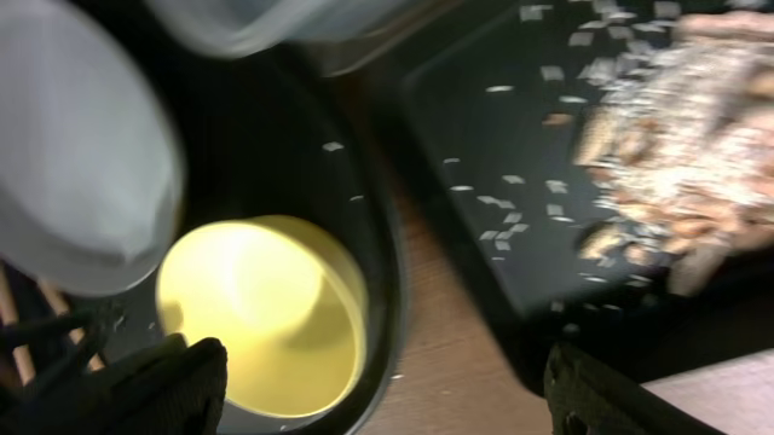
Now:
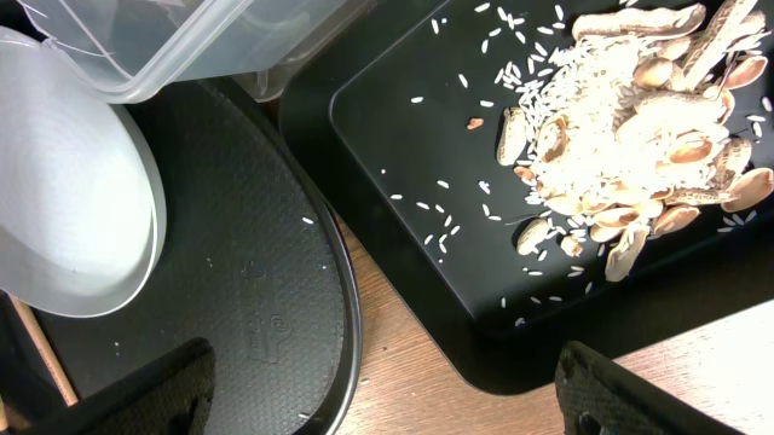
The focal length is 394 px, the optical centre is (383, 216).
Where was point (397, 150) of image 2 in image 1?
[466, 140]
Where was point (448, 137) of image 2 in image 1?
[522, 131]
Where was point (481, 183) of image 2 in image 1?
[551, 181]
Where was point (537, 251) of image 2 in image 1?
[598, 257]
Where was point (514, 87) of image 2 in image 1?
[598, 84]
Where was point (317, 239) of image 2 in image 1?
[364, 224]
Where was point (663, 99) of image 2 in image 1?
[766, 109]
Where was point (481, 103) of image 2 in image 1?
[561, 98]
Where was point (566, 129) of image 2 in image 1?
[651, 133]
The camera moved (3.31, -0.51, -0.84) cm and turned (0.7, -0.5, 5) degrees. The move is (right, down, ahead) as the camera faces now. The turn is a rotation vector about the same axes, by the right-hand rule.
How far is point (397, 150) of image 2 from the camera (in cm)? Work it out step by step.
In image 1: (466, 140)
Lens distortion: small
Corrected for the turn = (466, 140) rotated by (-0.7, 0.5, -5) degrees = (463, 138)
Disparity in x = 463 - 397 = 66 px
Pixels from centre = 463 - 383 = 80 px
Depth = (focal length · move right - pixels from centre · move ahead) / disparity = (394 · 3.31 - 80 · (-0.84)) / 66 = (1304.14 - (-67.2)) / 66 = 1371.34 / 66 = 20.8 cm
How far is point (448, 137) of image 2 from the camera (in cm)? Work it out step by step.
In image 1: (522, 131)
Lens distortion: small
Corrected for the turn = (522, 131) rotated by (-0.7, 0.5, -5) degrees = (518, 124)
Disparity in x = 518 - 448 = 70 px
Pixels from centre = 518 - 383 = 135 px
Depth = (focal length · move right - pixels from centre · move ahead) / disparity = (394 · 3.31 - 135 · (-0.84)) / 70 = (1304.14 - (-113.4)) / 70 = 1417.54 / 70 = 20.3 cm
